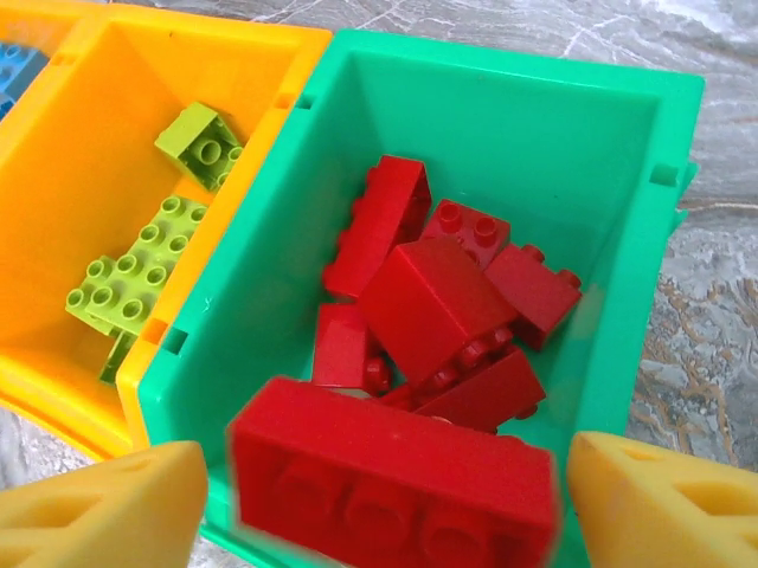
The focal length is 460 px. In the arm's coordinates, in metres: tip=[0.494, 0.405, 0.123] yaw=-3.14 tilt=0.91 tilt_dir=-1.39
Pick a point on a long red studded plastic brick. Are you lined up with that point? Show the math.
Long red studded plastic brick: pixel (392, 462)
Where the gripper would land, going straight down: (385, 459)
Gap right in the picture ~ 0.005 m
Gap up in the picture ~ -0.002 m
Picture right, in the arm's axes = (cos(yaw), sin(yaw)) = (cos(-3.14), sin(-3.14)) = (-1.000, -0.002)
Picture up, in the arm's axes = (-sin(yaw), cos(yaw)) = (0.002, -1.000)
Move = gap right * picture right + gap up * picture up = 0.005 * (-1.000, -0.002) + (-0.002) * (0.002, -1.000) = (-0.005, 0.002) m
New position = tip + move = (0.494, 0.405) + (-0.005, 0.002) = (0.489, 0.407) m
Length of the move = sqrt((-0.005)**2 + 0.002**2) = 0.005 m
Lined up (within 0.02 m)? 0.005 < 0.02, so yes
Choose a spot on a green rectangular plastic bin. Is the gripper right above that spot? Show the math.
Green rectangular plastic bin: pixel (496, 72)
Where the gripper would land, going straight down: (385, 459)
Gap right in the picture ~ 0.035 m
Gap up in the picture ~ 0.114 m
Picture right, in the arm's axes = (cos(yaw), sin(yaw)) = (cos(-3.14), sin(-3.14)) = (-1.000, -0.002)
Picture up, in the arm's axes = (-sin(yaw), cos(yaw)) = (0.002, -1.000)
Move = gap right * picture right + gap up * picture up = 0.035 * (-1.000, -0.002) + 0.114 * (0.002, -1.000) = (-0.035, -0.114) m
New position = tip + move = (0.494, 0.405) + (-0.035, -0.114) = (0.459, 0.291) m
Length of the move = sqrt((-0.035)**2 + (-0.114)**2) = 0.119 m
Lined up (within 0.02 m)? 0.119 >= 0.02, so no
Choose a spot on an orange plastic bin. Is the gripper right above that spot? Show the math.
Orange plastic bin: pixel (119, 84)
Where the gripper would land, going straight down: (385, 459)
Gap right in the picture ~ -0.130 m
Gap up in the picture ~ 0.169 m
Picture right, in the arm's axes = (cos(yaw), sin(yaw)) = (cos(-3.14), sin(-3.14)) = (-1.000, -0.002)
Picture up, in the arm's axes = (-sin(yaw), cos(yaw)) = (0.002, -1.000)
Move = gap right * picture right + gap up * picture up = -0.130 * (-1.000, -0.002) + 0.169 * (0.002, -1.000) = (0.130, -0.169) m
New position = tip + move = (0.494, 0.405) + (0.130, -0.169) = (0.624, 0.236) m
Length of the move = sqrt(0.130**2 + (-0.169)**2) = 0.213 m
Lined up (within 0.02 m)? 0.213 >= 0.02, so no
